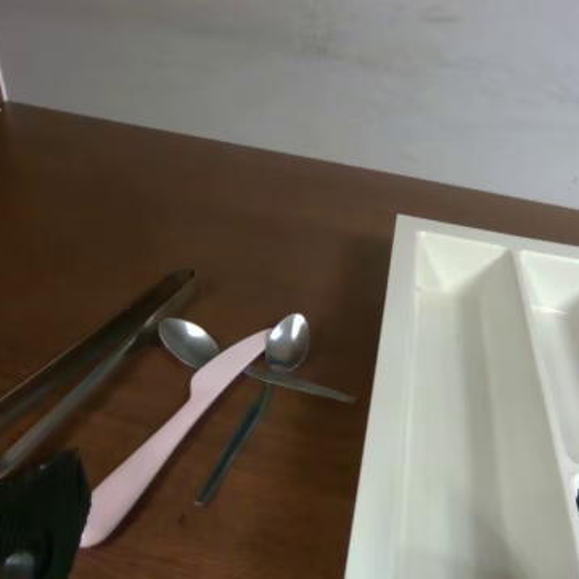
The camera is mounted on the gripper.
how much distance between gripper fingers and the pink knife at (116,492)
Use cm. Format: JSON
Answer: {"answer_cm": 19.8}
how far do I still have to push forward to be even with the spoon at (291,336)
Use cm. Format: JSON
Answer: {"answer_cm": 21.3}
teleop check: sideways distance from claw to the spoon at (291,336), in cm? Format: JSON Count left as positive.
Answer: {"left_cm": 2.9}
